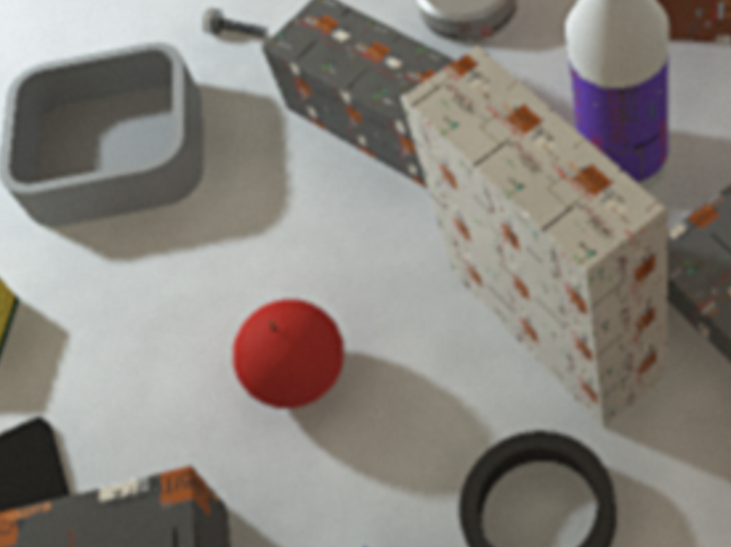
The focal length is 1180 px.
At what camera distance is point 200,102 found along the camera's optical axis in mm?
1019

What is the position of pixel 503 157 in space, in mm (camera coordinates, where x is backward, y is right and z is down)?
(-672, 80, -66)

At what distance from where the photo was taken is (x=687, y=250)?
81.4 cm

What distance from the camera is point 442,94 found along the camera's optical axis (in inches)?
27.78

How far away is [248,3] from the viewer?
1075mm

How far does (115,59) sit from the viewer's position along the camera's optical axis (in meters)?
1.008

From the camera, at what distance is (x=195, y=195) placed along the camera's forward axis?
97.5 centimetres

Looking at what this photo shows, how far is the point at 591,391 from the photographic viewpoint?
76.5cm

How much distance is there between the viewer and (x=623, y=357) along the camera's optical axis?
73.5 centimetres

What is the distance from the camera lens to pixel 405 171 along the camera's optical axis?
0.932m
